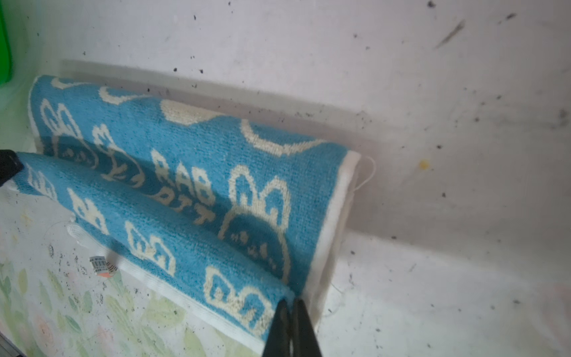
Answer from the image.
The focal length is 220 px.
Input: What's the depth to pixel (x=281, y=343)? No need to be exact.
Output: Somewhere near 7 centimetres.
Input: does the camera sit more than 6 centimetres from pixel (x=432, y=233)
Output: Yes.
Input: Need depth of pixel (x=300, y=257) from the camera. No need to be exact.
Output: I'd say 10 centimetres.
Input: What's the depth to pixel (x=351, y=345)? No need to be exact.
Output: Estimated at 13 centimetres.
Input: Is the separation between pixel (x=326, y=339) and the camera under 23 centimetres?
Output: Yes.
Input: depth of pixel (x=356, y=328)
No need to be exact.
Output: It's roughly 13 centimetres from the lens.
